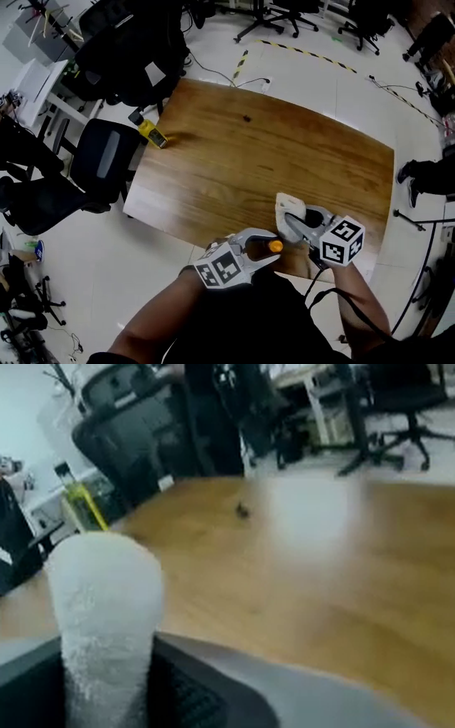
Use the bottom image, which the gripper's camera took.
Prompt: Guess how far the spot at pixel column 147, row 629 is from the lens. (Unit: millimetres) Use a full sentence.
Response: The distance between the lens and the spot at pixel column 147, row 629 is 76 mm.

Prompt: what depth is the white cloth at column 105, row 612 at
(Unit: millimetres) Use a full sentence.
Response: The range from the camera to the white cloth at column 105, row 612 is 67 mm.

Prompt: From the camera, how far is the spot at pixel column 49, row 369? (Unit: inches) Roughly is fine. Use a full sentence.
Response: The camera is separated from the spot at pixel column 49, row 369 by 68 in.

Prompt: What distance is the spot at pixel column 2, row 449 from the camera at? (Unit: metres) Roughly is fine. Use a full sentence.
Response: The range from the camera to the spot at pixel column 2, row 449 is 1.62 m.

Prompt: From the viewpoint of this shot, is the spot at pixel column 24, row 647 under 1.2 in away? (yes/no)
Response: no

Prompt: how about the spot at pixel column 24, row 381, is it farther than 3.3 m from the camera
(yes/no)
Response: no

